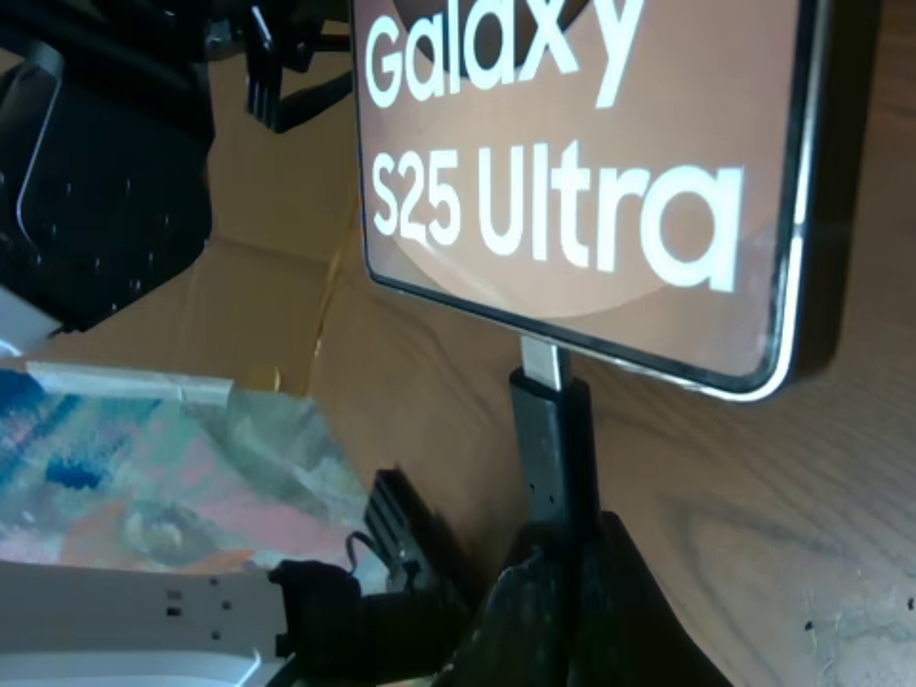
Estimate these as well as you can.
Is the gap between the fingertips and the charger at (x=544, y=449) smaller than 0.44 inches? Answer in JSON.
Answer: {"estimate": false}
